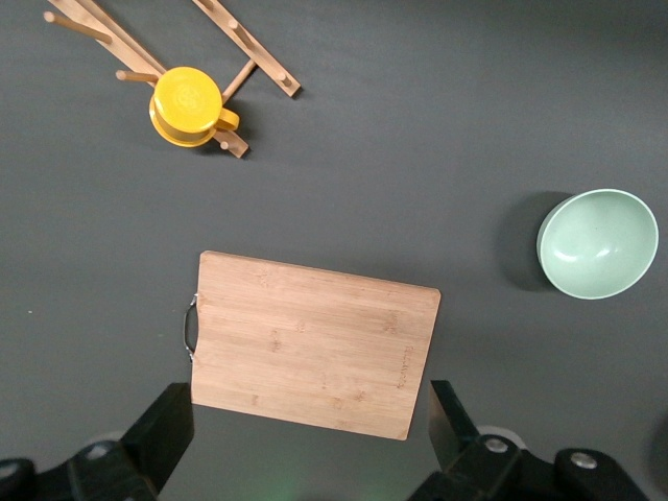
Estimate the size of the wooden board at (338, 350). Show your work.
Actual span ≈ 32.4 cm
Edges: (198, 327), (422, 365)
Span in the image = sqrt((422 - 198)^2 + (365 - 327)^2) = 227 px
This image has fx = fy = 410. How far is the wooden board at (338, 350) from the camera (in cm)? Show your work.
Depth = focal length * actual span / span in the image = 410 * 32.4 / 227 = 58.5 cm
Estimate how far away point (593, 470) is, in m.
0.092
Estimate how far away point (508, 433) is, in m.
0.603
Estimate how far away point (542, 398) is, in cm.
58.7
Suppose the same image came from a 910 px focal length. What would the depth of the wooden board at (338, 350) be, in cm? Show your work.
Depth = focal length * actual span / span in the image = 910 * 32.4 / 227 = 129.9 cm
